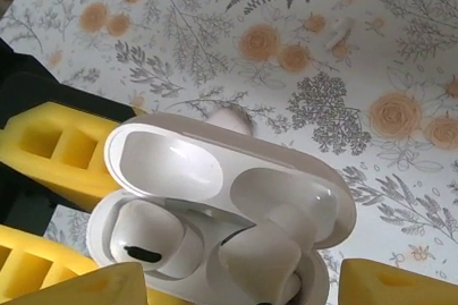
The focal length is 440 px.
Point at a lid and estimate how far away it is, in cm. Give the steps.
Position in the image: (163, 157)
Edges: (106, 139), (355, 213)
Size in pixels = √((355 - 106)² + (213 - 139)²) = 260 px
Real size ≈ 5.9 cm
Depth = focal length · real size / size in pixels = 440 · 5.9 / 260 = 10.0 cm
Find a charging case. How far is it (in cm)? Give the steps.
Position in the image: (219, 177)
Edges: (191, 301), (245, 135)
Size in pixels = √((245 - 191)² + (301 - 135)²) = 175 px
Real size ≈ 4.1 cm
Depth = focal length · real size / size in pixels = 440 · 4.1 / 175 = 10.3 cm
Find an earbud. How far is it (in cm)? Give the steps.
Position in the image: (149, 236)
Edges: (115, 225), (202, 254)
Size in pixels = √((202 - 115)² + (254 - 225)²) = 92 px
Real size ≈ 2.1 cm
Depth = focal length · real size / size in pixels = 440 · 2.1 / 92 = 10.0 cm
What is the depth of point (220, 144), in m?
0.098
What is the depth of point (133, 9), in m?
0.510
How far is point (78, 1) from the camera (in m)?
0.545
